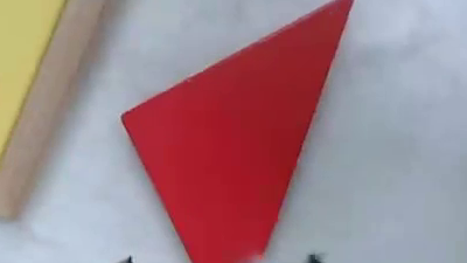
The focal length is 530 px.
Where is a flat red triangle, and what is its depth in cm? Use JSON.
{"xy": [242, 138], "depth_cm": 14.6}
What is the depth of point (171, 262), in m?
0.15
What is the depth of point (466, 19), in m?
0.14
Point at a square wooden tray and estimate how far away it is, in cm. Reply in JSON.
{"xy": [51, 78], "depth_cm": 15.6}
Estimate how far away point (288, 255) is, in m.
0.15
